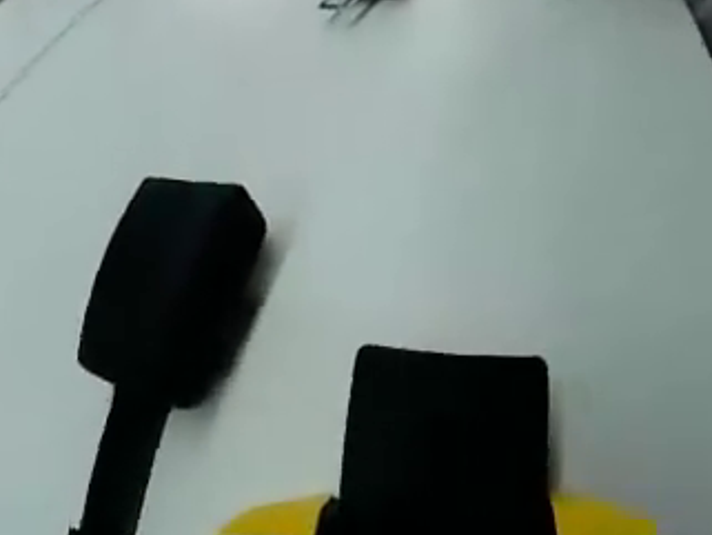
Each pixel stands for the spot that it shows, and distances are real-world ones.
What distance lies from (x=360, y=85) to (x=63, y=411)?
0.196 m

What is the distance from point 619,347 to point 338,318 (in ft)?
0.310

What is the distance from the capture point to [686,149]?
0.174 metres

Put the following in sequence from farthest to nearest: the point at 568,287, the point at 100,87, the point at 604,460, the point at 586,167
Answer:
1. the point at 100,87
2. the point at 586,167
3. the point at 568,287
4. the point at 604,460

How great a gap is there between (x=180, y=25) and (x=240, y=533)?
0.320 m

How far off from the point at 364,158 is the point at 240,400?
107 mm

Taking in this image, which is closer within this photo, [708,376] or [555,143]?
[708,376]

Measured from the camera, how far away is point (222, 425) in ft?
0.467

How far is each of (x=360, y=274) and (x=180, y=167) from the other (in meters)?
0.106

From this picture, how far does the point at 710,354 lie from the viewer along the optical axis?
0.127m

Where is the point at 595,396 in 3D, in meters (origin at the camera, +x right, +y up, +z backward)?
(0.073, -0.041, -0.129)

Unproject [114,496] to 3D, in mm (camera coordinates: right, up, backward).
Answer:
(-84, -75, -130)

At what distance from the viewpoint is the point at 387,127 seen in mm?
200

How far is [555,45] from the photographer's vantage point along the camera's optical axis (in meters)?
0.221

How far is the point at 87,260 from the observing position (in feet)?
0.613

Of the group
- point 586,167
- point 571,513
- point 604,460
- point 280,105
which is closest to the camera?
point 571,513

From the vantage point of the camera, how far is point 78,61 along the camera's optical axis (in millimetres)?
296

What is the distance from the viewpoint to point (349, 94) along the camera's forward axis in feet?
0.705

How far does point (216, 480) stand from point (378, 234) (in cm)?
10.2

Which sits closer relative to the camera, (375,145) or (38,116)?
(375,145)

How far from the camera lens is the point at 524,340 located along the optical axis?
14.2cm

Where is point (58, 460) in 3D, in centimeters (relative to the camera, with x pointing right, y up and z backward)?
(-11.5, -7.1, -14.1)

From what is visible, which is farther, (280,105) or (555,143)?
(280,105)
